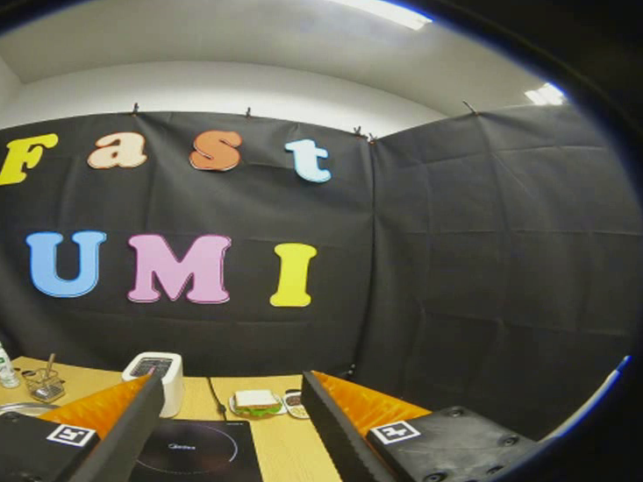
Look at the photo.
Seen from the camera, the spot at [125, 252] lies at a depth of 727mm.
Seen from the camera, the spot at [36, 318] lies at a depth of 500mm.
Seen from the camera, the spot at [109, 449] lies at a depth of 34mm.
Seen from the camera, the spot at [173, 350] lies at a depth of 764mm.
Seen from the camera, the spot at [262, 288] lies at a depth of 945mm.
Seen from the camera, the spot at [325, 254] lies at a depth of 1073mm.
